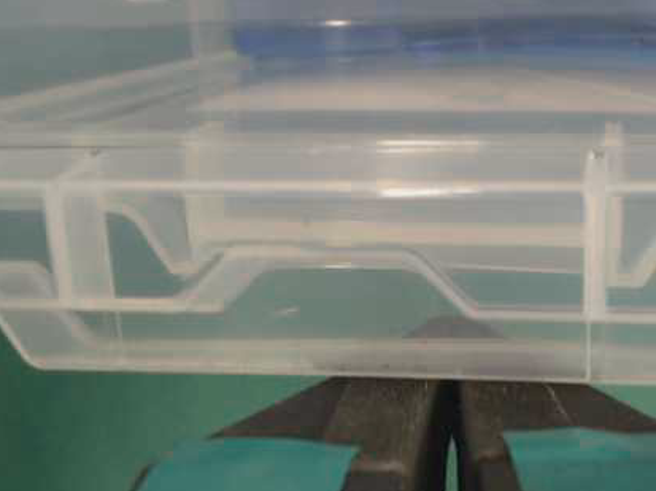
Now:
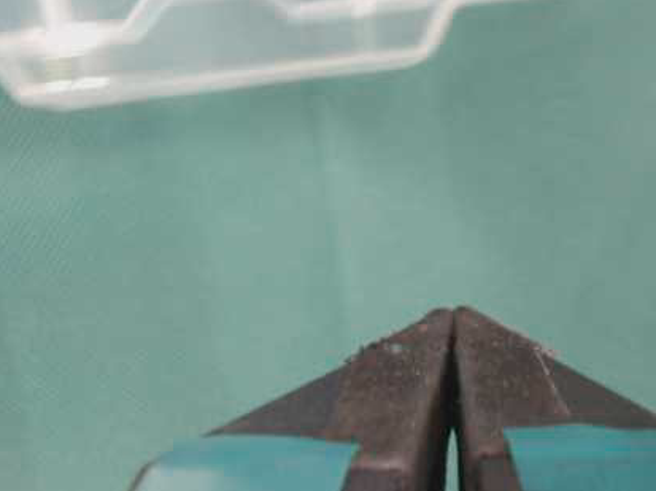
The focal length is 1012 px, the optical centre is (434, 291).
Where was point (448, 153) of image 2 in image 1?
out of view
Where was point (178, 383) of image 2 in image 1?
out of view
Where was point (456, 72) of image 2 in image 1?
out of view
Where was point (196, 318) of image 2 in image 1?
out of view
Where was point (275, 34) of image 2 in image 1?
out of view
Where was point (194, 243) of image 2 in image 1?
out of view
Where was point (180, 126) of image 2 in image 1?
out of view
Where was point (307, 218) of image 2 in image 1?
out of view
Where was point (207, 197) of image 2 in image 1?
out of view
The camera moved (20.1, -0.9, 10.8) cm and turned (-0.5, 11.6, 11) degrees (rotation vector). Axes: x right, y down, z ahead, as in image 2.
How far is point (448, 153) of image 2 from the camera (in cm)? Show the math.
In image 1: out of view, so can't triangulate
Estimated depth ~ 23.5 cm
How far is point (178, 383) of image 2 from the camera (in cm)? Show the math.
In image 1: out of view, so can't triangulate
Estimated depth ~ 24.5 cm
